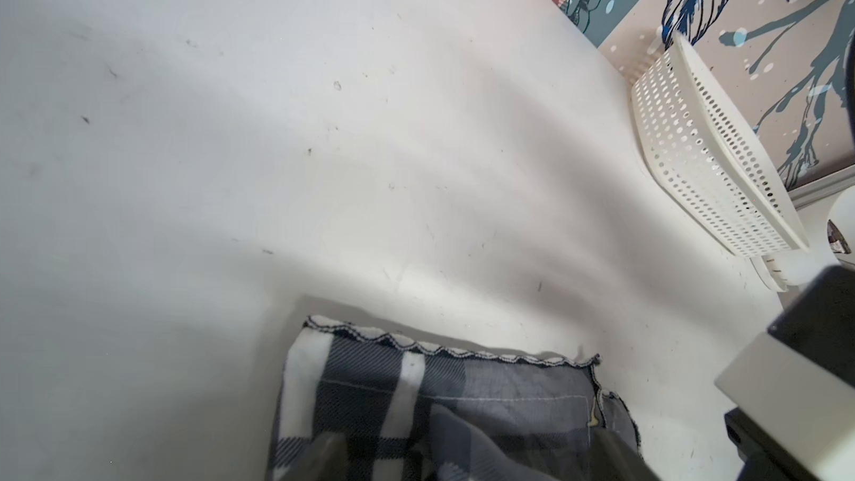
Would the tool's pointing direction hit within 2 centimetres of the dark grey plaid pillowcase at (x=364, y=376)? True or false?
false

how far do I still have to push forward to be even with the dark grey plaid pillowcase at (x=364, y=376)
About 3.9 centimetres.

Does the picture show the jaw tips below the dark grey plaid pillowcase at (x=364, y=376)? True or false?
True.

